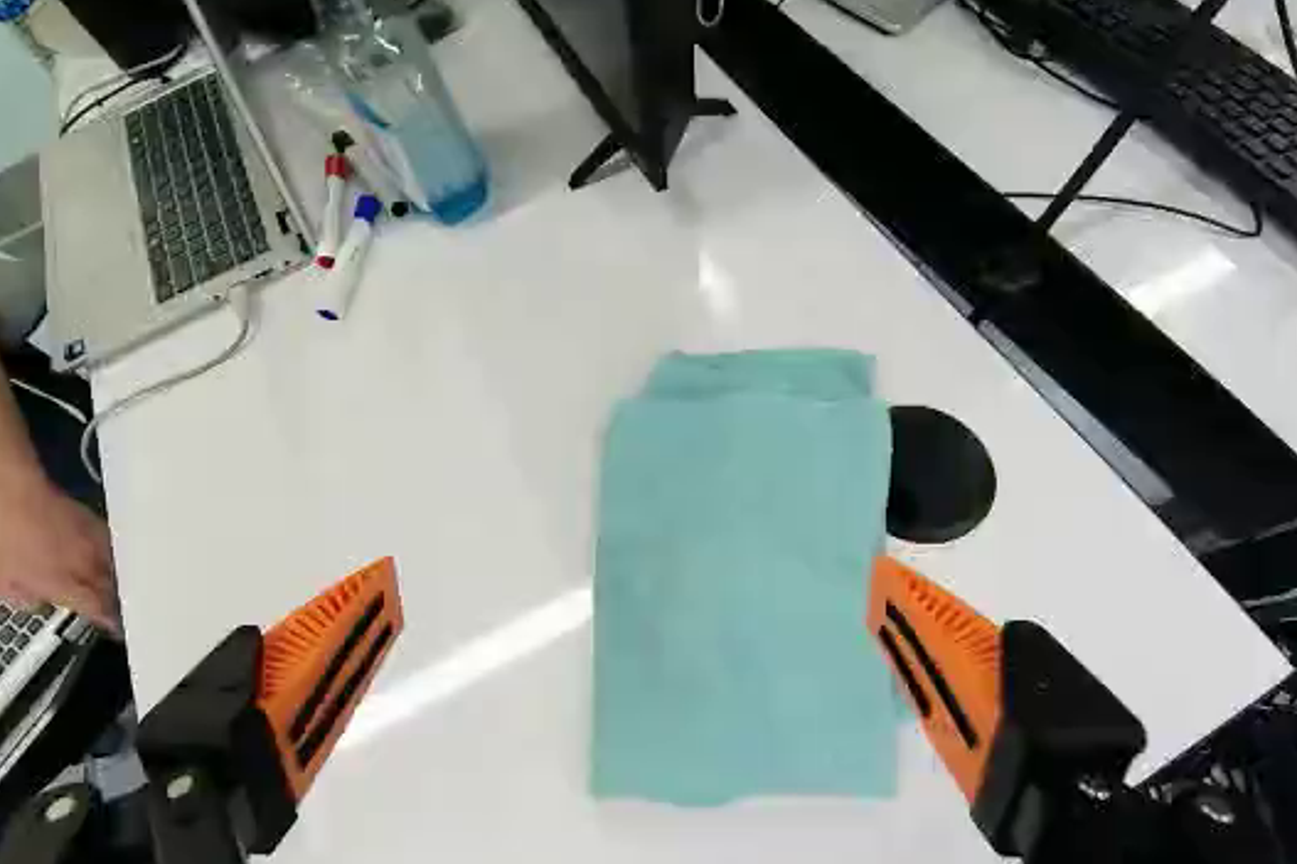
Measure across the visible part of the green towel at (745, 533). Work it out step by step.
Actual size ≈ 25.8 cm
Endpoints: (745, 355), (745, 796)
Size in pixels = 796 - 355 = 441 px
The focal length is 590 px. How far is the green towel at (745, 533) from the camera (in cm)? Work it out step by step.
Depth = focal length · actual size / size in pixels = 590 · 25.8 / 441 = 34.5 cm
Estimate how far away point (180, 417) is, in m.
0.445
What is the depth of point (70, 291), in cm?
49.6
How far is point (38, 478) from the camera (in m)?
0.536
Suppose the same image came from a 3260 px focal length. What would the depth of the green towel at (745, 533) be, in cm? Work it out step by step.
Depth = focal length · actual size / size in pixels = 3260 · 25.8 / 441 = 190.7 cm
